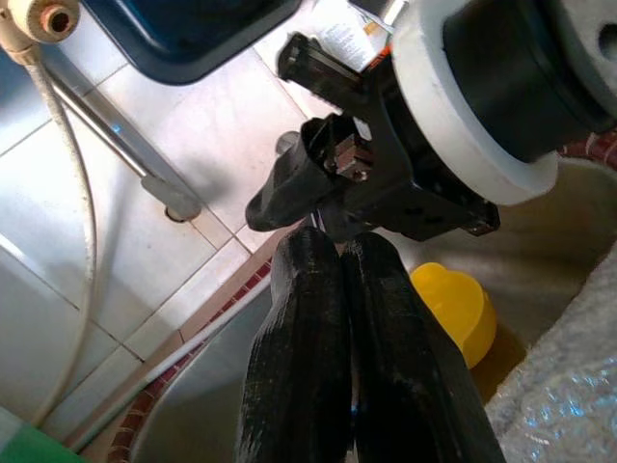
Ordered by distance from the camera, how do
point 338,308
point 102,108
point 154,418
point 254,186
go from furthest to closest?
point 254,186
point 102,108
point 154,418
point 338,308

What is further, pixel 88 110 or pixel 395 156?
pixel 88 110

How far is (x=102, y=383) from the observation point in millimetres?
459

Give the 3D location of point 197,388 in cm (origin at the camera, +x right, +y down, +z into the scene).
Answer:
(-12.3, 16.8, 41.4)

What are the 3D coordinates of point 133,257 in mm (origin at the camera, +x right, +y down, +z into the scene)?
(-215, 30, 467)

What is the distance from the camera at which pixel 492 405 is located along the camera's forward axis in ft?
0.439

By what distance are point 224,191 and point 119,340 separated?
0.729 ft

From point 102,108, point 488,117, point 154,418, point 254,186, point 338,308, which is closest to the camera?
point 338,308

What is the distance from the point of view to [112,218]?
0.454m

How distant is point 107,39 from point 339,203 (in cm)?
42.8

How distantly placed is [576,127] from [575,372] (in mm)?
81

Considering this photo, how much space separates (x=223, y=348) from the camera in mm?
427

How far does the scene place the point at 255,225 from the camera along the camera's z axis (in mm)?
190

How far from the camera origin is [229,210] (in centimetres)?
51.5

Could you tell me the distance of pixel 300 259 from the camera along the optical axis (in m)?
0.082

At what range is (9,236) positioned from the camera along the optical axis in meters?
0.414

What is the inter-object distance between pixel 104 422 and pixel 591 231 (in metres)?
0.481

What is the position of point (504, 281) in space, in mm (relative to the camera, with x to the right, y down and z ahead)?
(194, 50, 389)

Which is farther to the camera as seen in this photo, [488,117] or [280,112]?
[280,112]

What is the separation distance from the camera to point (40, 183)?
1.389 ft

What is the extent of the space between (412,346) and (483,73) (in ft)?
0.220

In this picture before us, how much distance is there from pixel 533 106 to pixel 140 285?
473 mm

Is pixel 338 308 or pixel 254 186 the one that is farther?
pixel 254 186
